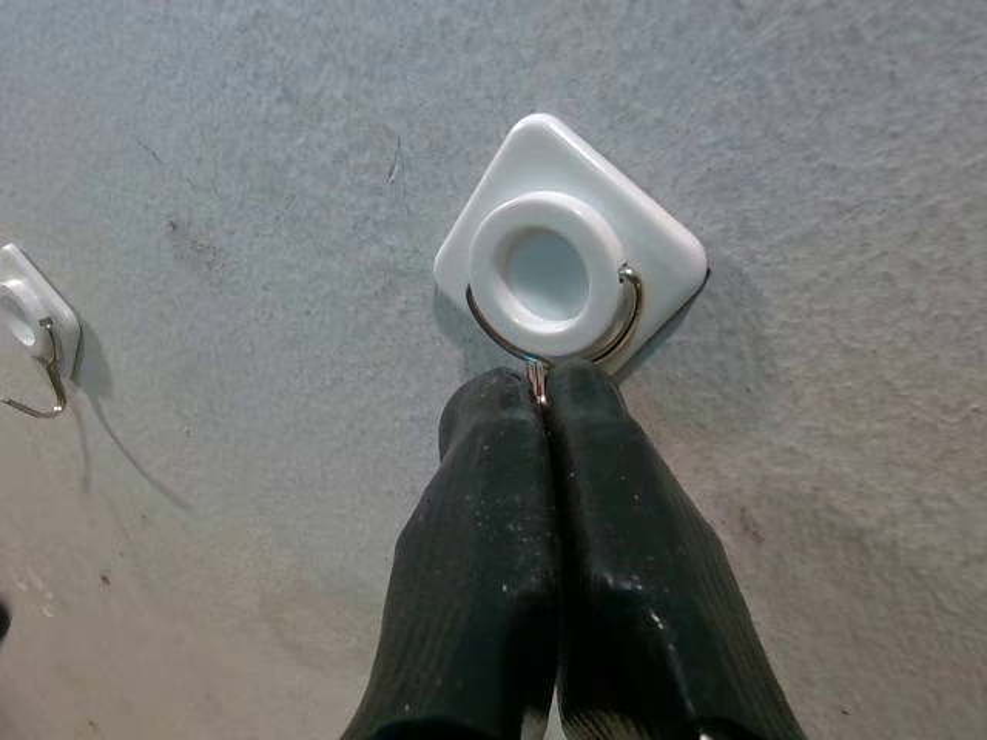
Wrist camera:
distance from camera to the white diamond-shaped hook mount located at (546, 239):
10.6 centimeters
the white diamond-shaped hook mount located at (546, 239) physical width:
4.1 centimeters
